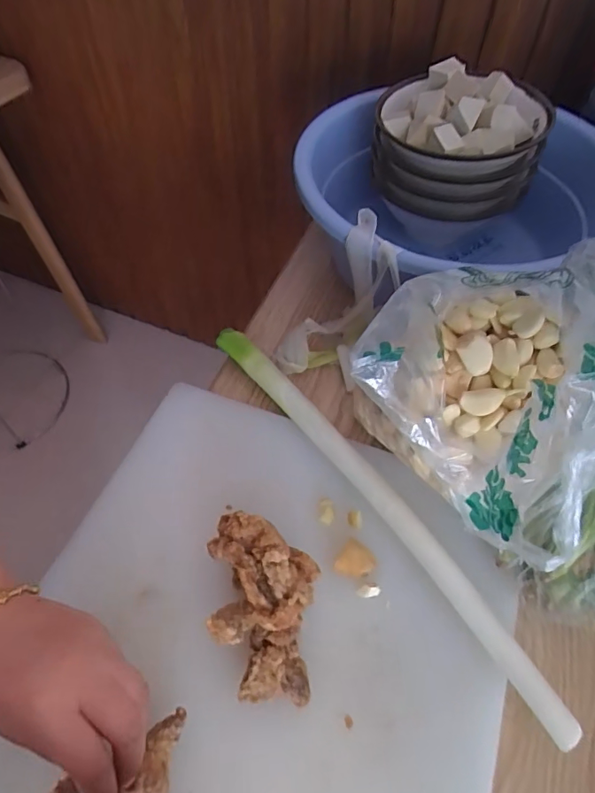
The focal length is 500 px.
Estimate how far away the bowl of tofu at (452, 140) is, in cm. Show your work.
Opposite edges: (374, 122), (554, 122)
True span ~ 20.4 cm
Apparent span = 554 - 374 = 180 px
Distance = focal length * true span / apparent span = 500 * 20.4 / 180 = 56.7 cm
